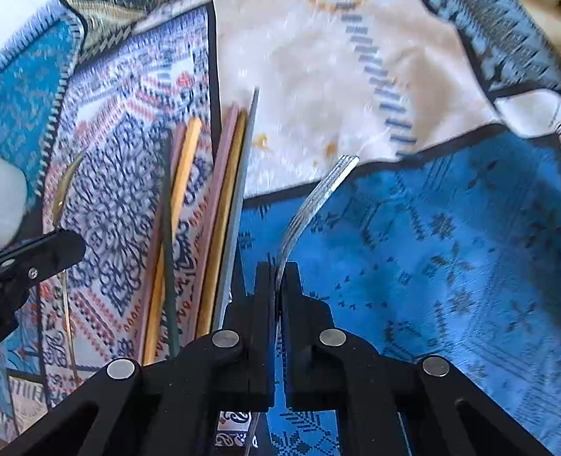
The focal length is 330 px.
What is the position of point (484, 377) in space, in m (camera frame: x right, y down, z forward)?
(0.097, 0.075, 0.125)

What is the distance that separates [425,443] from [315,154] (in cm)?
14.8

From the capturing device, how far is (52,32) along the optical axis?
282 mm

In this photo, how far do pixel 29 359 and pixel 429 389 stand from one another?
10.92 inches

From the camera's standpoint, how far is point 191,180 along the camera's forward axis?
0.187m

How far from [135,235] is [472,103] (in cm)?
21.3

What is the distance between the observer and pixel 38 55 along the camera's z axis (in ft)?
0.994

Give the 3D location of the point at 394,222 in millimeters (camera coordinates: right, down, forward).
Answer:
(55, -2, 153)

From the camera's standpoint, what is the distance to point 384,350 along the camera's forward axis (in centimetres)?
14.2

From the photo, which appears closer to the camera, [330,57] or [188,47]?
[330,57]

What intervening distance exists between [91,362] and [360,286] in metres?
0.175

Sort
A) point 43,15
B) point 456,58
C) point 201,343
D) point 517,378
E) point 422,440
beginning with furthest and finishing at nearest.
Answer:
point 43,15 → point 456,58 → point 517,378 → point 201,343 → point 422,440

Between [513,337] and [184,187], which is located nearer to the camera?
[513,337]

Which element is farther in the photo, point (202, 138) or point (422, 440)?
point (202, 138)

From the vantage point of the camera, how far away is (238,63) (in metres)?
0.205

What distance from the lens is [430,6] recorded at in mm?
182

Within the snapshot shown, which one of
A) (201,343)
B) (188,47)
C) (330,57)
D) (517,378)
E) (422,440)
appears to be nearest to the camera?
(422,440)

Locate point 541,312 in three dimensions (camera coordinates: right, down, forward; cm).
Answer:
(12.9, 4.6, 12.2)

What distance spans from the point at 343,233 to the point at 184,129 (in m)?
0.121

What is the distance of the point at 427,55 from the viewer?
0.168 m

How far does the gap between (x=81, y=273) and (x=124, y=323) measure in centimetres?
5.4

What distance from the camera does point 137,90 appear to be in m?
0.228

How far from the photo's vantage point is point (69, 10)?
261mm
